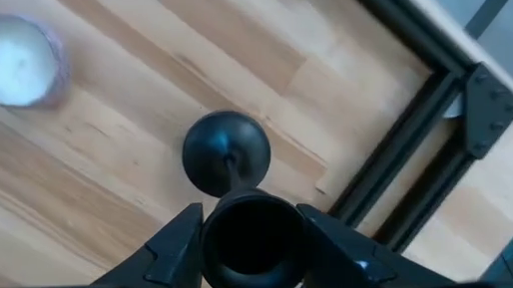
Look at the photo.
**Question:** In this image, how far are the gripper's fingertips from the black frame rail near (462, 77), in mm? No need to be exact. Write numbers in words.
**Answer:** Two hundred seventy millimetres.

